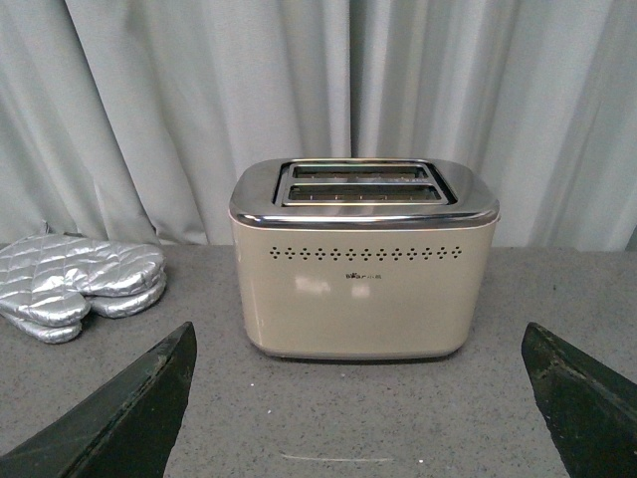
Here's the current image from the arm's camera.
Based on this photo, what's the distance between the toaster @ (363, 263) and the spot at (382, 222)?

About 4.4 cm, straight-line.

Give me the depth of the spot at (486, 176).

The camera is 63.5 cm from the spot at (486, 176).

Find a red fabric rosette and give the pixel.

I don't see the red fabric rosette anywhere in the frame.

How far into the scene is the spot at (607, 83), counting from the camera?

Around 52.2 cm.

